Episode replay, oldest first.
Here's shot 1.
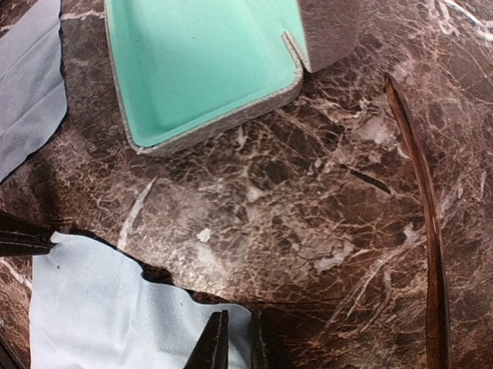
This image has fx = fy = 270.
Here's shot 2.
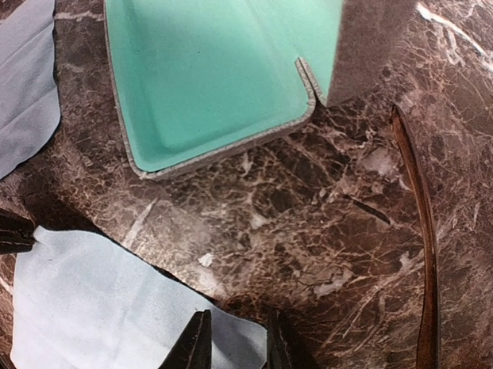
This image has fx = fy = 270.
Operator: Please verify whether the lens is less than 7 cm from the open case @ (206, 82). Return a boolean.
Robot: False
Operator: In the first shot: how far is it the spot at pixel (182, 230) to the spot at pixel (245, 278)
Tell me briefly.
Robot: Around 3.1 cm.
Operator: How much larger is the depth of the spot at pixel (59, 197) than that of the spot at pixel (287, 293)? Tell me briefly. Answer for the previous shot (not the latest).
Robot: By about 2.3 cm.
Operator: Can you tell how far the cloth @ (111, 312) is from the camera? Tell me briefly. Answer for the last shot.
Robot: Approximately 10.4 cm.
